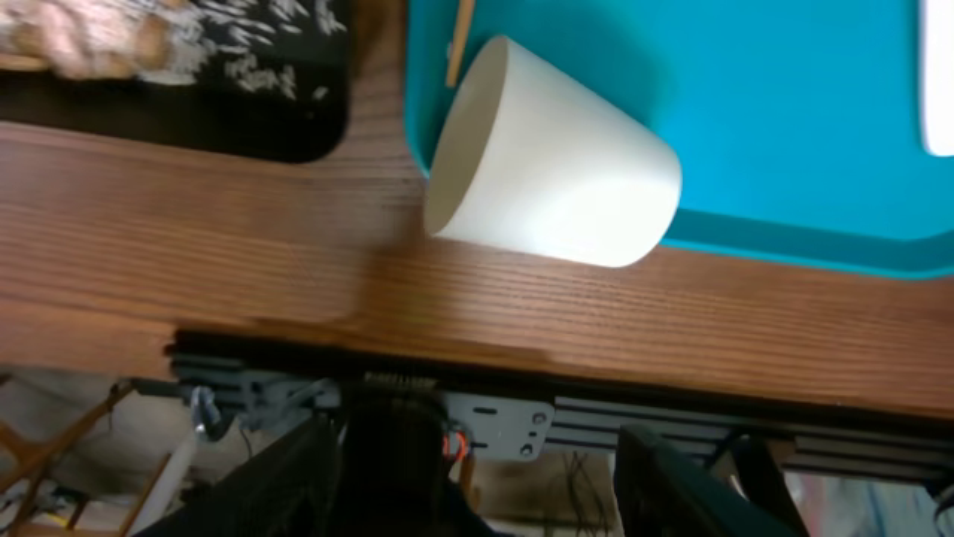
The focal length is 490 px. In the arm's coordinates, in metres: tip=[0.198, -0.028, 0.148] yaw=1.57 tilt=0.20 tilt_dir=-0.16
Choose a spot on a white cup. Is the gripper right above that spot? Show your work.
White cup: pixel (558, 176)
Where the gripper would land: (485, 218)
Gap right in the picture ≈ 0.024 m
Gap up in the picture ≈ 0.012 m
Picture right, in the arm's axes = (cos(yaw), sin(yaw)) = (cos(1.57), sin(1.57)) = (0.001, 1.000)
Picture up, in the arm's axes = (-sin(yaw), cos(yaw)) = (-1.000, 0.001)
Move = gap right × picture right + gap up × picture up = 0.024 × (0.001, 1.000) + 0.012 × (-1.000, 0.001) = (-0.012, 0.024) m
New position = tip + move = (0.198, -0.028) + (-0.012, 0.024) = (0.186, -0.004) m
Distance to move = √((-0.012)² + 0.024²) = 0.027 m
Lined up (within 0.02 m)? 0.027 ≥ 0.02, so no
